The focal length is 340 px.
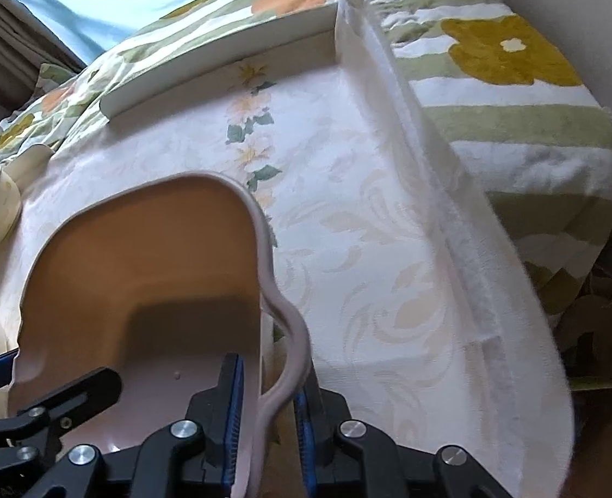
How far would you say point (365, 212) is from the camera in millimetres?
167

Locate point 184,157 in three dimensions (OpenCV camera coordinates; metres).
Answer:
(-0.087, -0.069, 0.228)

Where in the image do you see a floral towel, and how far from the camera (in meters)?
(509,73), 0.411 meters

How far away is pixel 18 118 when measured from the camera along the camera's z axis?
3.085ft

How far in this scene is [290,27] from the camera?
0.232m

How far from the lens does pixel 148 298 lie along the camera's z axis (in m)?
0.167

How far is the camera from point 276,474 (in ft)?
0.392

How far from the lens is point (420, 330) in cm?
13.4

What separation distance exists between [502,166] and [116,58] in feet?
3.496

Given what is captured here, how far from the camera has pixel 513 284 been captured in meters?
0.095

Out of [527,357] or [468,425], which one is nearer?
[527,357]

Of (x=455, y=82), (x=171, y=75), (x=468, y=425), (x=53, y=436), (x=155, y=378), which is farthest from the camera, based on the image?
(x=455, y=82)

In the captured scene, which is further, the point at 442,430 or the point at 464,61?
the point at 464,61

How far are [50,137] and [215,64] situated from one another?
87.9cm

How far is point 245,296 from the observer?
0.158 metres

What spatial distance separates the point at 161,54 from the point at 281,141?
33.04 inches

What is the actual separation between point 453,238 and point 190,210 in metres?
0.108

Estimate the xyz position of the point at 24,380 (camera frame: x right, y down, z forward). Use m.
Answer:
(-0.134, 0.061, 0.108)
